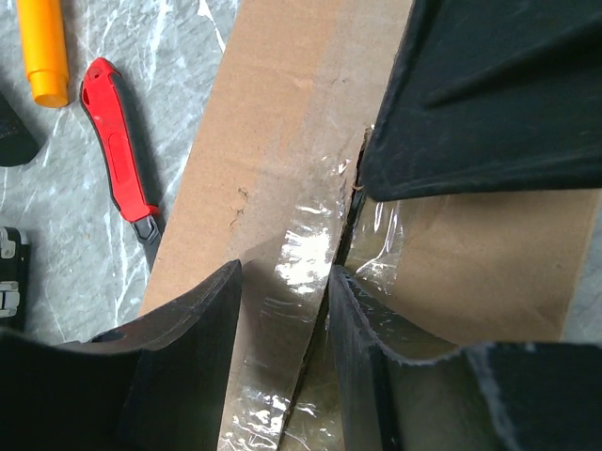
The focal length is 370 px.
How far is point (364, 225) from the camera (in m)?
0.143
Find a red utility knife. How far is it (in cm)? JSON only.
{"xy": [105, 98], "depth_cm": 29.2}
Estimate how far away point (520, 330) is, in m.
0.125
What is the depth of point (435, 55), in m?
0.084
